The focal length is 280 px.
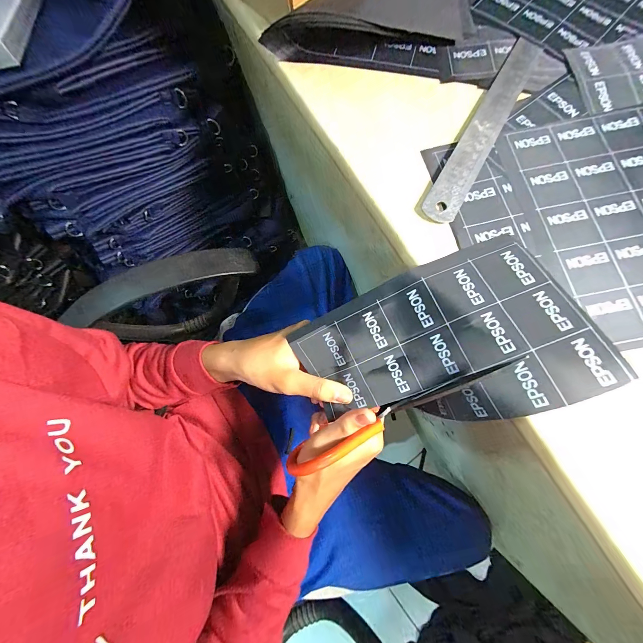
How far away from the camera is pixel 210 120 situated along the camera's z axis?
50.1 cm

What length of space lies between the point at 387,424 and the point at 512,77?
2.720 ft

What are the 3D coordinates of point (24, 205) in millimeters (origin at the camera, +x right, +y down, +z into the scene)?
(-466, -182, 447)

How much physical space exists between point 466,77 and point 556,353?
0.272 metres

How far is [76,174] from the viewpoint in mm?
449

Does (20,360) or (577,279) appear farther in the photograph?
(577,279)

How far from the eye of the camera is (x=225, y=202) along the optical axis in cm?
64.6

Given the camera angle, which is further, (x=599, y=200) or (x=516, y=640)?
(x=516, y=640)

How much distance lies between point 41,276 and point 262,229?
461 millimetres

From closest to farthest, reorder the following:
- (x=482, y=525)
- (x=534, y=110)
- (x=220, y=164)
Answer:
1. (x=534, y=110)
2. (x=482, y=525)
3. (x=220, y=164)

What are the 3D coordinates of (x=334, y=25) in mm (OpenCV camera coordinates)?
(12, -277, 267)

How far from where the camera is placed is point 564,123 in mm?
261

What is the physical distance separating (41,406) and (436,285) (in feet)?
0.990

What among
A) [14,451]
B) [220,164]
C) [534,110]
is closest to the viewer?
[14,451]

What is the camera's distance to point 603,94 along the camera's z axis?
264 millimetres

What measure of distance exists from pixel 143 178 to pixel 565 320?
63.9cm

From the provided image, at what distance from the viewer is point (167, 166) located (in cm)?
52.0

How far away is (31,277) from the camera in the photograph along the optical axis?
20.83 inches

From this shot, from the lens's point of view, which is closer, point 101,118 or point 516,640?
point 101,118

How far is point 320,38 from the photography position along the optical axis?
27.8 centimetres

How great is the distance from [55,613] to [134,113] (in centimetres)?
57.9

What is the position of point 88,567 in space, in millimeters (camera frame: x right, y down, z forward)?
(-141, 149, 172)

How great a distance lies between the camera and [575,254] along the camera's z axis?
0.756ft
